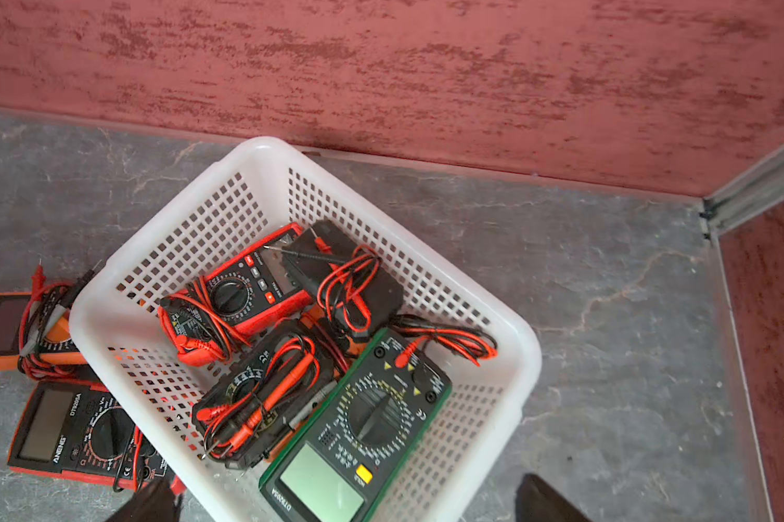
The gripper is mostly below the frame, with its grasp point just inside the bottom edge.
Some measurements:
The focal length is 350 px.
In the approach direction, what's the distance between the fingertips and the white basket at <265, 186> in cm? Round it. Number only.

34

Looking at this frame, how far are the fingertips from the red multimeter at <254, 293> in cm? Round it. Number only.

29

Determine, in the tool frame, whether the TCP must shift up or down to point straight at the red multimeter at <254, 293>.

down

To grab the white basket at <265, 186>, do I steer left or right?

left

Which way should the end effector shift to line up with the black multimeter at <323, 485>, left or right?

left

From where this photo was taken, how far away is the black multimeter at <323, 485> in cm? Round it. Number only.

28

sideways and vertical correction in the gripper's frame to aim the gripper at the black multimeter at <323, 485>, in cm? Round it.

1 left, 16 down

